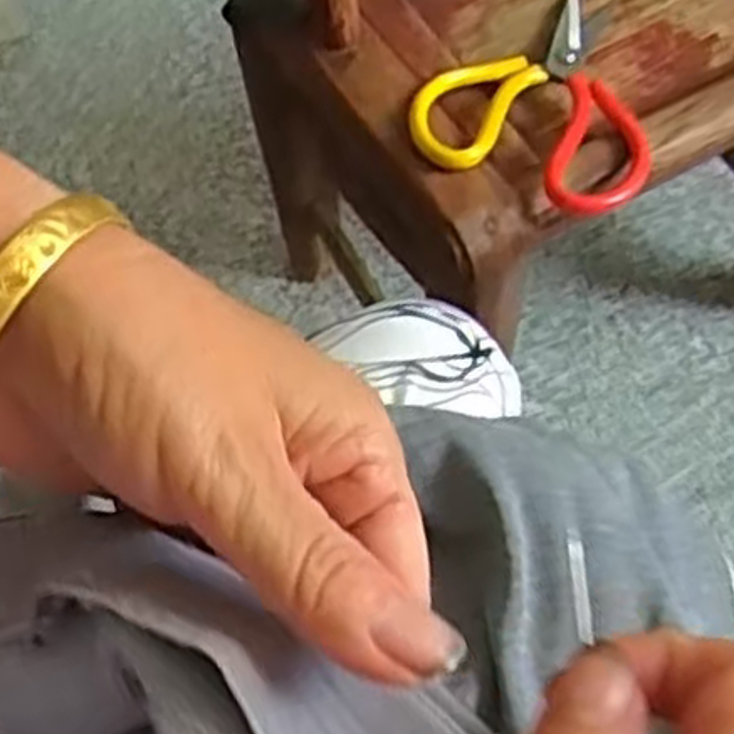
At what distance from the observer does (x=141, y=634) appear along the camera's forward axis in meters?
0.21

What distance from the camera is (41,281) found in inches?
7.90

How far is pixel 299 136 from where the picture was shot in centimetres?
77.1

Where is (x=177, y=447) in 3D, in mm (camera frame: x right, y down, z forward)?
(-34, 14, 198)

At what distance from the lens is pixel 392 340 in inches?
17.74

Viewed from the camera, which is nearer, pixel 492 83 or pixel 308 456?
pixel 308 456

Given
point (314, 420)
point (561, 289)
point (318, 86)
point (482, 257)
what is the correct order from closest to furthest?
point (314, 420) → point (482, 257) → point (318, 86) → point (561, 289)

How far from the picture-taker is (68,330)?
0.655ft

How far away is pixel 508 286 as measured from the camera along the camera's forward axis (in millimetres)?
632

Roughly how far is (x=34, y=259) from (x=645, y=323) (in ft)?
2.65

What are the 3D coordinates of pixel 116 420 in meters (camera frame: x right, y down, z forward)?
(-0.045, 0.010, 0.199)

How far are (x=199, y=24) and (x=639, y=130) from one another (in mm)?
585

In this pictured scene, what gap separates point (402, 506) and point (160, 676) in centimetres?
5.9

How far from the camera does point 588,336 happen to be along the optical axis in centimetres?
94.4

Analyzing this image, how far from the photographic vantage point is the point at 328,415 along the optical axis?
0.734 feet

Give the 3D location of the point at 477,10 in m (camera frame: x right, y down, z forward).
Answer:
(0.069, -0.221, 0.709)

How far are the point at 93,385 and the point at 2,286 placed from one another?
0.02 m

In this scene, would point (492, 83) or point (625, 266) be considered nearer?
point (492, 83)

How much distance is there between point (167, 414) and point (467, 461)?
19.4 cm

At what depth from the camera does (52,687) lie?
237 mm

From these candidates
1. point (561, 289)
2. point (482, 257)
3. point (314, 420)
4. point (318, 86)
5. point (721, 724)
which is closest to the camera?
point (721, 724)
